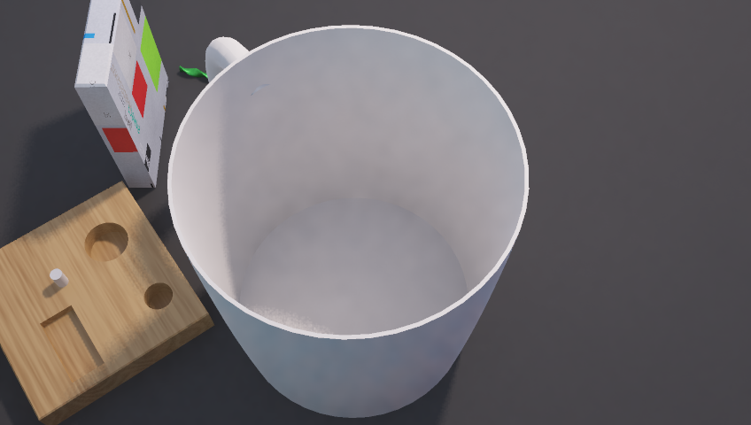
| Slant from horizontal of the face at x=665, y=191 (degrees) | 0 |
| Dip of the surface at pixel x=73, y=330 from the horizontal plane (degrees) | 0 |
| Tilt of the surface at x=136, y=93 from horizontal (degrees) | 90 |
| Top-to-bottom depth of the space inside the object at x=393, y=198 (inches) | 3.9 |
